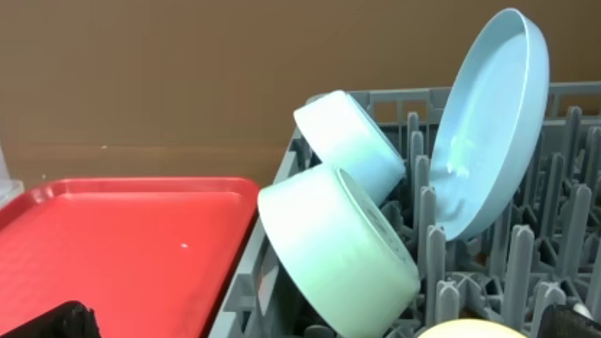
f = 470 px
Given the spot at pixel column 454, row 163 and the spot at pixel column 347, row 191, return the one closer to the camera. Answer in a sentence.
Of the two, the spot at pixel column 454, row 163 and the spot at pixel column 347, row 191, the one nearest the camera is the spot at pixel column 347, row 191.
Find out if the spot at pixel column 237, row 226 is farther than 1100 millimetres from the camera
no
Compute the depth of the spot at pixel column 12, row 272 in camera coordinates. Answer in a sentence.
From where the picture was taken, the spot at pixel column 12, row 272 is about 450 millimetres away.
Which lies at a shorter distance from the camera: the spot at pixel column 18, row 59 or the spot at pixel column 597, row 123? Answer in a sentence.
In the comparison between the spot at pixel column 18, row 59 and the spot at pixel column 597, row 123, the closer to the camera is the spot at pixel column 597, row 123.
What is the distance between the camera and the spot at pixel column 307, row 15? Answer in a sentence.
Measured from the camera, the spot at pixel column 307, row 15 is 573 millimetres away.
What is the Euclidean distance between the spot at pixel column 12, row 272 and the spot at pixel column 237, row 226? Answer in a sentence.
The spot at pixel column 12, row 272 and the spot at pixel column 237, row 226 are 214 millimetres apart.
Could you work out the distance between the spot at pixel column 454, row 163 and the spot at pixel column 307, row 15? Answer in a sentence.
The segment joining the spot at pixel column 454, row 163 and the spot at pixel column 307, row 15 has a length of 267 millimetres.
